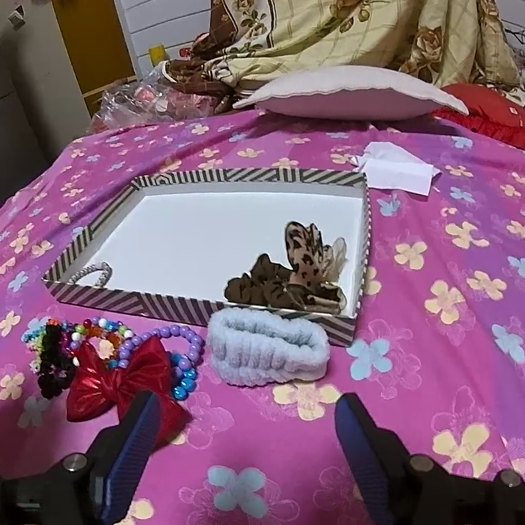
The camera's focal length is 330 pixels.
closer one? the red cushion / the striped tray

The striped tray, it seems.

Quick question, how long is the pale blue scrunchie in centimeters? No need to be exact.

Looks like 8 centimeters.

open gripper how much for the pale blue scrunchie in centimeters? No need to be exact.

Looks like 5 centimeters.

Let me check the distance from the striped tray at [180, 309] to the red bow at [97, 386]. (Unit: centimeters) No need to be exact.

Around 9 centimeters.

Guess how far the pale blue scrunchie is from the lens. (Unit: centimeters) No need to be exact.

21 centimeters from the camera.

